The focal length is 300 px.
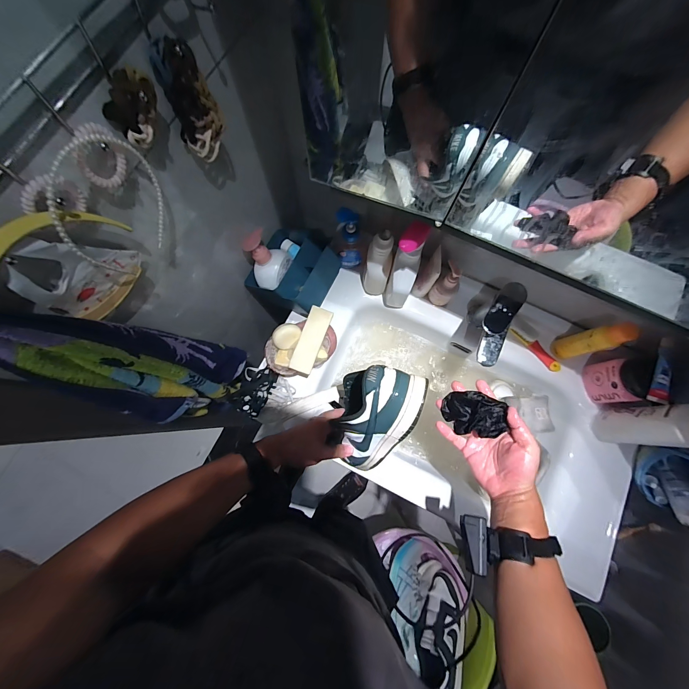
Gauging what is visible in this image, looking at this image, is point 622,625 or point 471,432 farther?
point 622,625

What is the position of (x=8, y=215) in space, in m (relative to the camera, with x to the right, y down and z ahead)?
(-0.298, -0.114, 0.267)

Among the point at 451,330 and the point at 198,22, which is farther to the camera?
the point at 451,330

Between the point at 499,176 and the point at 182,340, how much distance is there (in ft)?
1.97

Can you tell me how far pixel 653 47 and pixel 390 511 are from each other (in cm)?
151.6

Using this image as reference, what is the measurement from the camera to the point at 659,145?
0.53 metres

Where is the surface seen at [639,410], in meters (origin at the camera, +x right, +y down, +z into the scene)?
(0.564, 0.126, 0.576)

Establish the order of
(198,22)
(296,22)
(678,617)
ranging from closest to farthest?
(198,22)
(296,22)
(678,617)

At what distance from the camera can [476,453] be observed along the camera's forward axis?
48.5 cm

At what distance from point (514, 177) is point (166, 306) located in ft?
2.04

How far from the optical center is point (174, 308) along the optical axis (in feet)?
1.69

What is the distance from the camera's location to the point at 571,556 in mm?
605

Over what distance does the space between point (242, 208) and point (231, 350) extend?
0.895 feet

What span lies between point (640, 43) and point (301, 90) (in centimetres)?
58.5

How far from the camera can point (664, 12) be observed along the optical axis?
472 mm

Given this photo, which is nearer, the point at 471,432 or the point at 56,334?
the point at 56,334

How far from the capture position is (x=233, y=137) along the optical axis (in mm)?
462

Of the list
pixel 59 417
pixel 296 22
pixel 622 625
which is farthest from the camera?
pixel 622 625

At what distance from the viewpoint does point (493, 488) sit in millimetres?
454

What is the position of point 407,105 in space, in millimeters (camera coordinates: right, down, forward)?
(140, -530, 668)

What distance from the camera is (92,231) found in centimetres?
33.7

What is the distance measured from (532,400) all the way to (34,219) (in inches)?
33.33

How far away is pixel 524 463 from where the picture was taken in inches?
17.04
